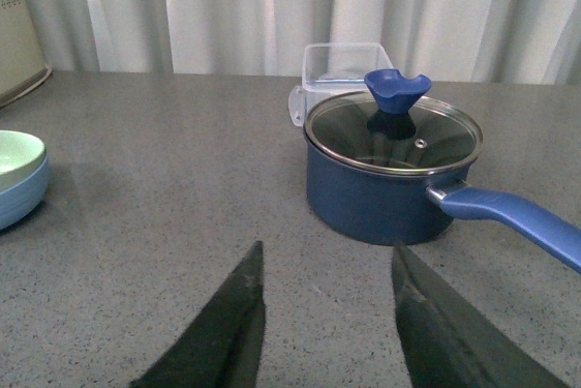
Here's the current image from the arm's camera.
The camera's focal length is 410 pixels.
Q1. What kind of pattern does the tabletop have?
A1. The tabletop has a fine speckled pattern.

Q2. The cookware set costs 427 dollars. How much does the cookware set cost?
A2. 427 dollars

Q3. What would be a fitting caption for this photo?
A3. A gripper faces a lidded blue saucepan on a countertop.

Q4. Which side would I find the long blue handle at 533,225 on relative to my fingers, left or right?
A4. From what I can see, right.

Q5. Tell me the distance from the viewpoint to the long blue handle at 533,225.
A5. About 26 cm.

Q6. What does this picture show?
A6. A blue pot with a glass lid and a long handle sits on a speckled gray surface, with a clear plastic container behind it, stacked bowls at the left and dark gripper fingers in the foreground.

